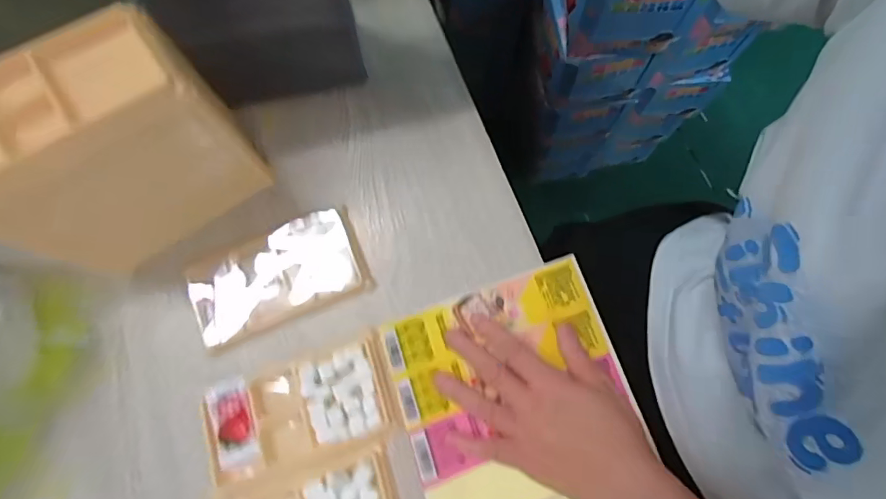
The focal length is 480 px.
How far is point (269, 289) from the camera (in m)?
0.387
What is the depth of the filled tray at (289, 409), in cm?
35.7
